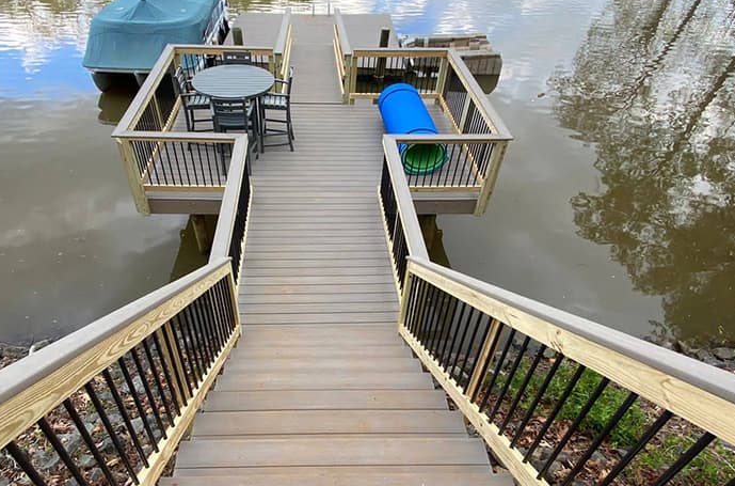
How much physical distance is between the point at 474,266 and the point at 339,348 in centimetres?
376

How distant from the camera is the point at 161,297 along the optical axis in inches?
78.9

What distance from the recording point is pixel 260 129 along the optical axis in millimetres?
6621

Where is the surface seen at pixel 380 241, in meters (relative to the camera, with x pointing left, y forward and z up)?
(-0.13, 5.42, 0.00)

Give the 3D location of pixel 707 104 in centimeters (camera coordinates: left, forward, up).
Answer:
(-770, 1110, 312)

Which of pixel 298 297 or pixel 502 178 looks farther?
pixel 502 178

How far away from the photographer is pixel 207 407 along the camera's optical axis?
9.49 feet

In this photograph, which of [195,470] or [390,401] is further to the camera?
[390,401]

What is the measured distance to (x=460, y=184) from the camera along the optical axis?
6169 mm

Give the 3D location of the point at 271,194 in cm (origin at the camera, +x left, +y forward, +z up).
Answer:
(131, 601, 63)

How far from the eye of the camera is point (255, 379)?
129 inches

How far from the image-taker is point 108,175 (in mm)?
8039

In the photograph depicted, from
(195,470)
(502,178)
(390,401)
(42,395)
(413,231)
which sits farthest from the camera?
(502,178)

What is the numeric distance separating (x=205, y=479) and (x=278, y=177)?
471 centimetres

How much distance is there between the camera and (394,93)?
284 inches

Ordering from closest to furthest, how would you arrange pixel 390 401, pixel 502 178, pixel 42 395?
pixel 42 395, pixel 390 401, pixel 502 178

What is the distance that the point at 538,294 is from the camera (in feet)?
22.1

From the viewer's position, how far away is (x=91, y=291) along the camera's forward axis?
20.2 feet

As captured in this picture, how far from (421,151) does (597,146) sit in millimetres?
5266

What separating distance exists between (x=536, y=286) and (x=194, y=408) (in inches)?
216

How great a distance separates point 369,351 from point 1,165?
27.6ft

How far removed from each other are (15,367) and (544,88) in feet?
41.8

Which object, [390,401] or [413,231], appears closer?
[390,401]
